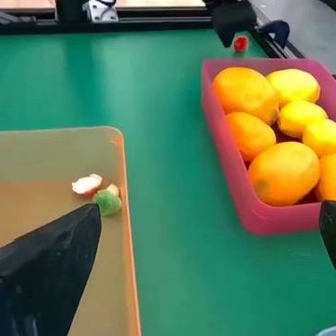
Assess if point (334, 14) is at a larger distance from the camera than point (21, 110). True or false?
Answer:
true
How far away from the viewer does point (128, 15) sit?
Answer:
62.8 centimeters
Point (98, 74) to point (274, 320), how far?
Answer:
42.5 centimeters
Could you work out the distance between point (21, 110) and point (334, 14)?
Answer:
343.0 centimeters
